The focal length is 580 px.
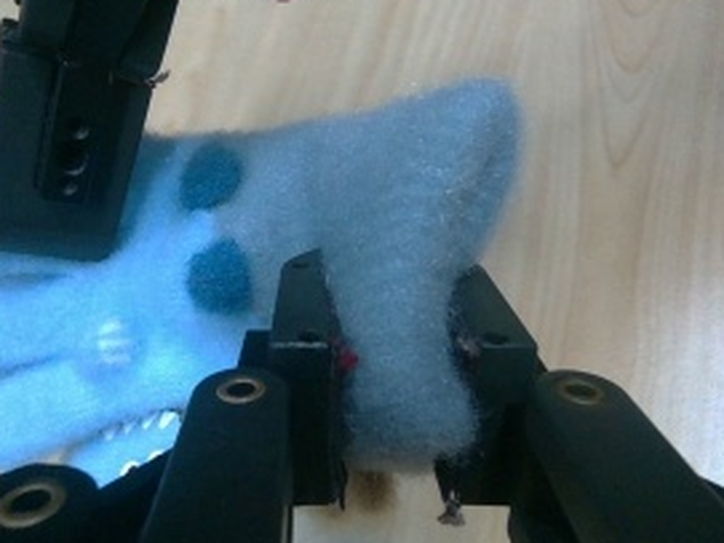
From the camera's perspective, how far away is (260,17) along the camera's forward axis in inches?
12.76

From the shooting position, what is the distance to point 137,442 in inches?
4.73

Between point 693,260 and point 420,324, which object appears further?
point 693,260

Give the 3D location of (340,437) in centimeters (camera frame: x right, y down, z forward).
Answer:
(-0.3, 2.4, 8.5)

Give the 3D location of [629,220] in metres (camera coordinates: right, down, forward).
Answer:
(0.094, -0.018, 0.212)

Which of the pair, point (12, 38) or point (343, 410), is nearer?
point (343, 410)

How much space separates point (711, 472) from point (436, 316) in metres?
0.136

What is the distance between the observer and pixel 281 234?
0.335 feet

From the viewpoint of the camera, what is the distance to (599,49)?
24.7cm

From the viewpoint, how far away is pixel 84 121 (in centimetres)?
11.4

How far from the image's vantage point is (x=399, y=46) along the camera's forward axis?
281mm

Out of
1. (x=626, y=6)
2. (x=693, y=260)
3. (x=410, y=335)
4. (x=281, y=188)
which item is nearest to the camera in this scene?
(x=410, y=335)

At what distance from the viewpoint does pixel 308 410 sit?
0.255 feet

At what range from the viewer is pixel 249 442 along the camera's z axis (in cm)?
6.2

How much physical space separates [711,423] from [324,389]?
0.150m

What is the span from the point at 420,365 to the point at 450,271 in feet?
0.054

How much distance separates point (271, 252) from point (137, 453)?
5.4 centimetres

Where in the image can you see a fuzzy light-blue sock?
[199,268]
